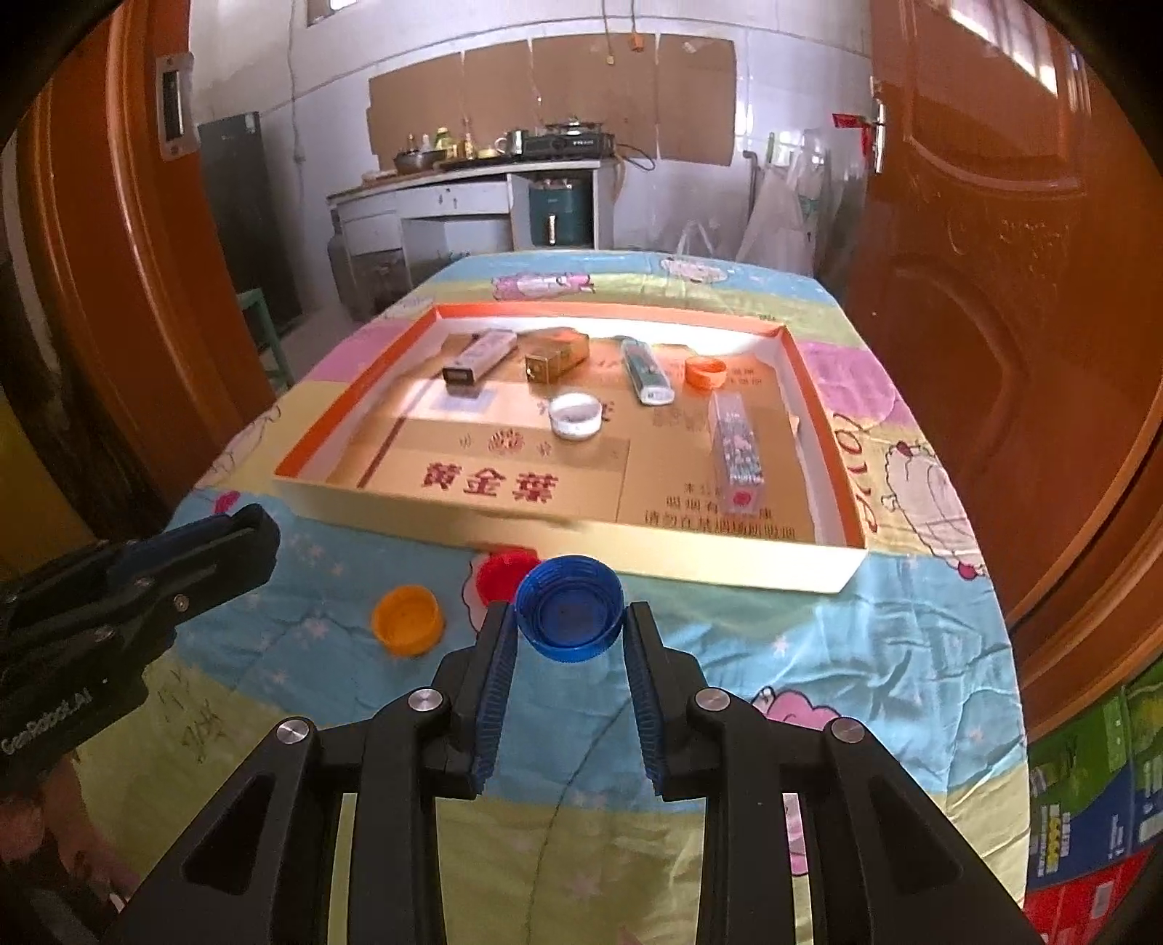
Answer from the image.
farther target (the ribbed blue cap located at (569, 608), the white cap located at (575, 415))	the white cap
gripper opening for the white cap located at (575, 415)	3.1 centimeters
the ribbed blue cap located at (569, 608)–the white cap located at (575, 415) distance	15.2 centimeters
